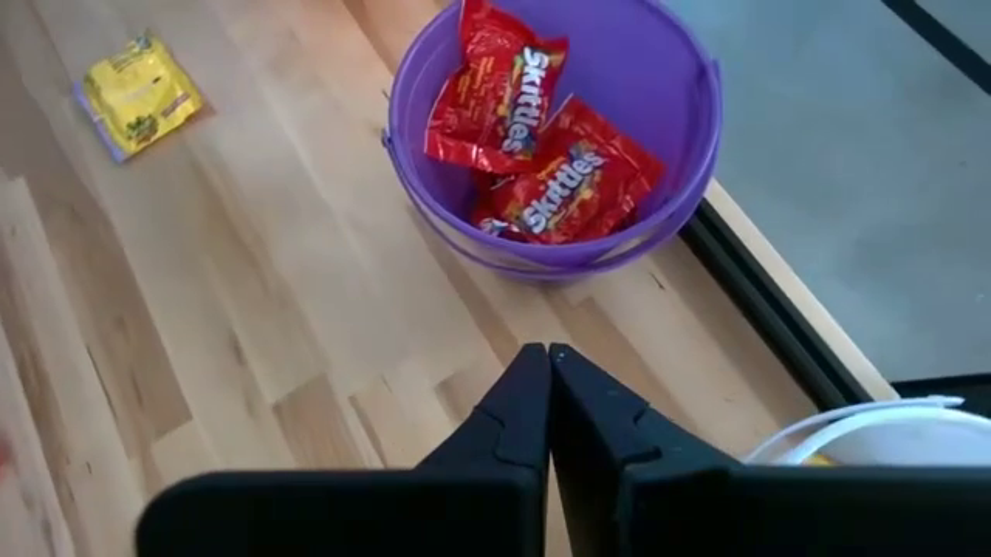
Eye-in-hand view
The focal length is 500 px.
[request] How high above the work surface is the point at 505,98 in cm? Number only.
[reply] 8.5
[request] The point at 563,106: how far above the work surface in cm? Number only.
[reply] 6.7
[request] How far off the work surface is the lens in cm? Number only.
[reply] 30.8
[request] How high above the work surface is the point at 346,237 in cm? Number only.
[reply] 0.0
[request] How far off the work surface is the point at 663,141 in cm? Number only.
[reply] 7.2
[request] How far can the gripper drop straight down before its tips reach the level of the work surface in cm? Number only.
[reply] 19.8
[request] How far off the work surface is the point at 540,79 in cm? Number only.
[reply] 8.8
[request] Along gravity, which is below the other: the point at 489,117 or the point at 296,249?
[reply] point at 296,249
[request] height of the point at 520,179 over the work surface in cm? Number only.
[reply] 5.5
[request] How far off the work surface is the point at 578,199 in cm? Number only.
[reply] 5.7
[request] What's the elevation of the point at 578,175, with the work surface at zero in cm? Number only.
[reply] 6.0
